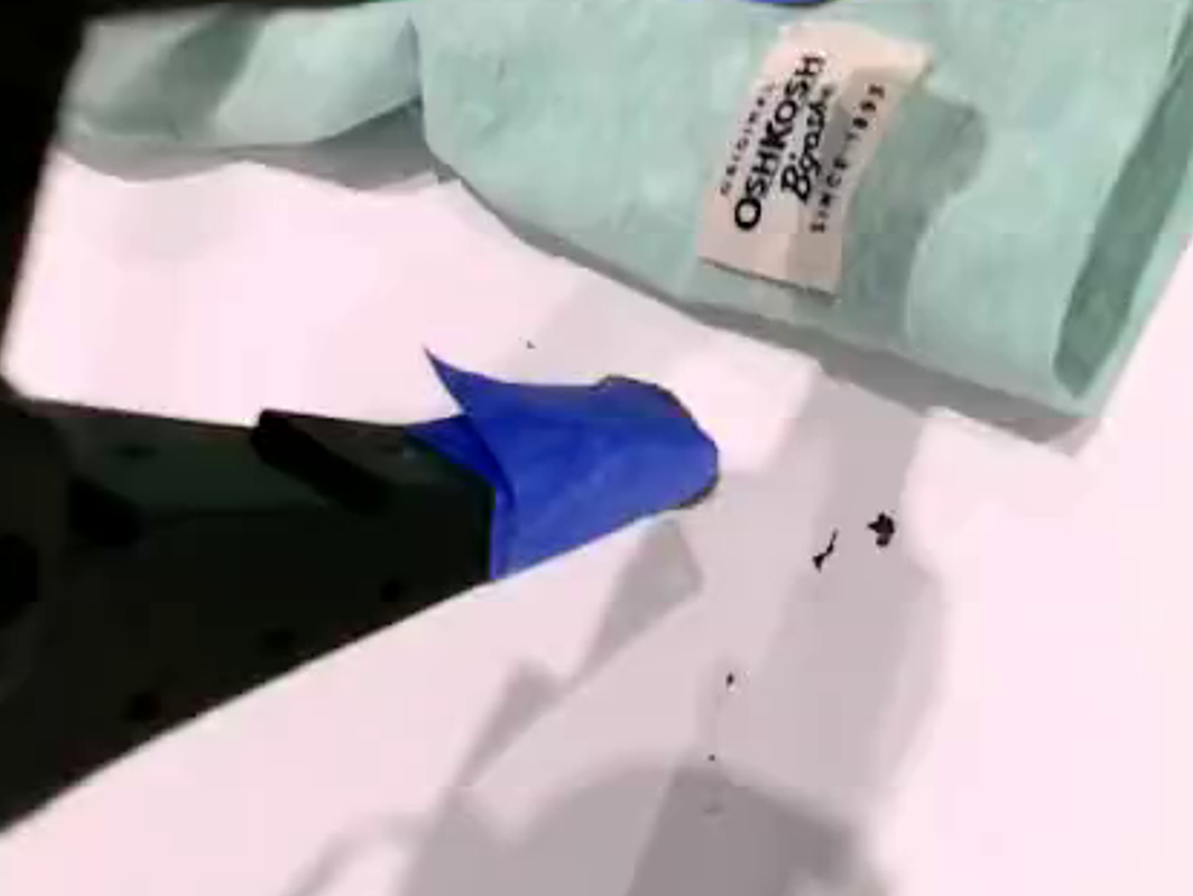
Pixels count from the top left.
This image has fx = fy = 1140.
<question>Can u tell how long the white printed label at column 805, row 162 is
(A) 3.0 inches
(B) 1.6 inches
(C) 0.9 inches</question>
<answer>C</answer>
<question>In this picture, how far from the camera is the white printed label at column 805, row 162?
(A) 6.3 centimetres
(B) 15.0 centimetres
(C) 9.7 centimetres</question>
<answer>C</answer>
